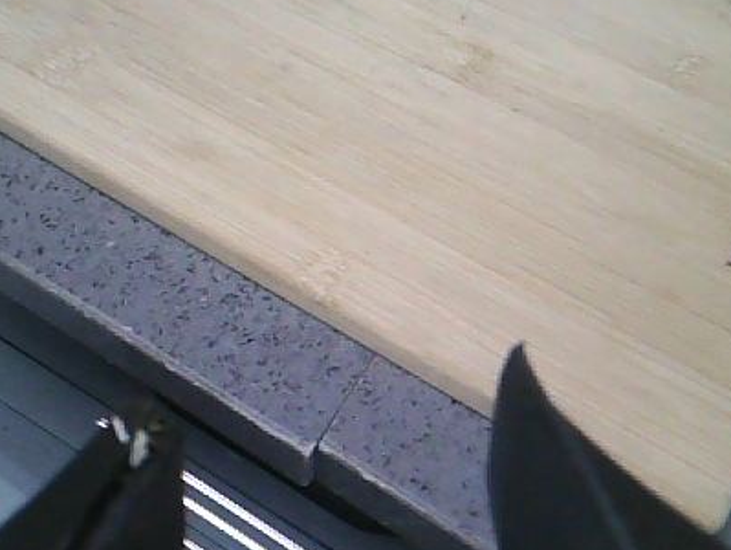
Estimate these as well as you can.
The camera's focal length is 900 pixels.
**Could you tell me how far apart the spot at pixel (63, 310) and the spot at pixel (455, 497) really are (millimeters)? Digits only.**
151

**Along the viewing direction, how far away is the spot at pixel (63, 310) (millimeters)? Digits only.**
322

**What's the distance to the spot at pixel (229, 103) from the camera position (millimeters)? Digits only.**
338

